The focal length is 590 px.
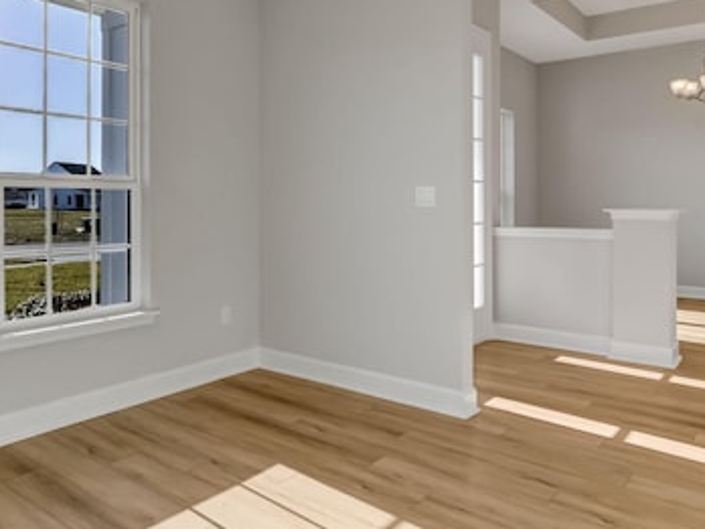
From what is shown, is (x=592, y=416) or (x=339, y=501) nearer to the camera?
(x=339, y=501)

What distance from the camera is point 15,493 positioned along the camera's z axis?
2.32 metres

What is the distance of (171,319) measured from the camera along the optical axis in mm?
3609

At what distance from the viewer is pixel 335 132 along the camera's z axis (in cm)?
380

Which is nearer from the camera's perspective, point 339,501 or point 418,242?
point 339,501

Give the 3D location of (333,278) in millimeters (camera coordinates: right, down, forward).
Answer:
(-150, 81, 3942)

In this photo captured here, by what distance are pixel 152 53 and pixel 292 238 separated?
5.07ft

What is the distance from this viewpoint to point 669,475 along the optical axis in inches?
115

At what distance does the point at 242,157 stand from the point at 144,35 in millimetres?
1087

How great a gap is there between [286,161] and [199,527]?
8.17ft

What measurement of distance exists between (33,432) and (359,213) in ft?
7.27

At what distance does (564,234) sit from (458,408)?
86.1 inches

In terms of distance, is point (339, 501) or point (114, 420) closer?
point (339, 501)

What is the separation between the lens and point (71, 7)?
115 inches

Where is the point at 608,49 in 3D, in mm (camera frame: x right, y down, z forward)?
(3138, -2721, 7725)

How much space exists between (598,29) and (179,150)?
18.6 ft

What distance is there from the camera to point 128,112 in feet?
10.7

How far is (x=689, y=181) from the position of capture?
7695 millimetres

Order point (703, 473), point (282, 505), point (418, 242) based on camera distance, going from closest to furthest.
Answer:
point (282, 505) → point (703, 473) → point (418, 242)

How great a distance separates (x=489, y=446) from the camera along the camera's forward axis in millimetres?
3110

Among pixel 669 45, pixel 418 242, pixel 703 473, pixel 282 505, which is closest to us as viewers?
pixel 282 505

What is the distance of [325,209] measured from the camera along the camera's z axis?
12.8 feet

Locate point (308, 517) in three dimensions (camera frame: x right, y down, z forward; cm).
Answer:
(-18, 94, 234)
